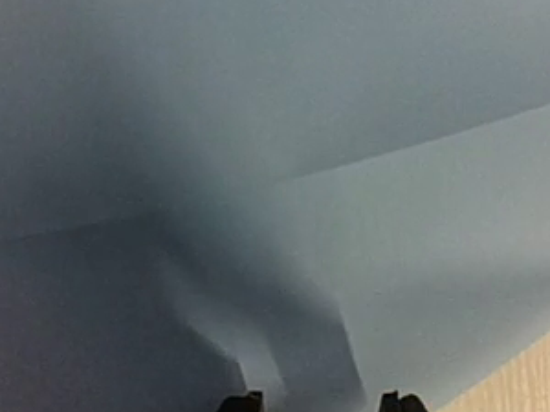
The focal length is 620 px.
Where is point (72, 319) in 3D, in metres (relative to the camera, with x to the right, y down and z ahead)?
(-0.030, 0.018, 0.090)

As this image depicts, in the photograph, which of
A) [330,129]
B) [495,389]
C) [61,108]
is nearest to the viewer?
[61,108]

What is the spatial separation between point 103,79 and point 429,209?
0.218ft

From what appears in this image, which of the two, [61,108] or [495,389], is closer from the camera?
[61,108]

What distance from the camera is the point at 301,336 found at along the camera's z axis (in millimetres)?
112

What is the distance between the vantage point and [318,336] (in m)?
0.11

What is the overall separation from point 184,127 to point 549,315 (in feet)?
0.36

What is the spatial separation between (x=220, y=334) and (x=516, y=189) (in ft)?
0.23

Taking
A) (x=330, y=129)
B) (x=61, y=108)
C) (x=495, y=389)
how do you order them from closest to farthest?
(x=61, y=108) < (x=330, y=129) < (x=495, y=389)

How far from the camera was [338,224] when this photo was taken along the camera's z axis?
10.8 cm

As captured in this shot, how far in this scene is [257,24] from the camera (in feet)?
0.29

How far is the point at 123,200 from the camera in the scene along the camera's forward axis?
0.291ft

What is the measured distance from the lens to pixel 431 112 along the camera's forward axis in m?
0.11

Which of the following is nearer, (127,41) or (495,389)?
(127,41)

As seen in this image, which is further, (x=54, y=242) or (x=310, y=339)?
(x=310, y=339)

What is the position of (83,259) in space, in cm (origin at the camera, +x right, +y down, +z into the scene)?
(-2.8, 0.8, 8.8)

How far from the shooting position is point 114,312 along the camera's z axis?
9.3cm

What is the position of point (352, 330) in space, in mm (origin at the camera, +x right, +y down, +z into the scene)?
(14, 24, 117)

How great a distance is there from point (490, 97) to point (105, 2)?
7.6 cm

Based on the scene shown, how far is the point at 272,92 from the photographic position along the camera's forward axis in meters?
0.09

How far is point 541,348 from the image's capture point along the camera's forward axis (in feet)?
0.51

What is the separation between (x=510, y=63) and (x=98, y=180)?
0.08m

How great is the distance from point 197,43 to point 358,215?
0.141 ft
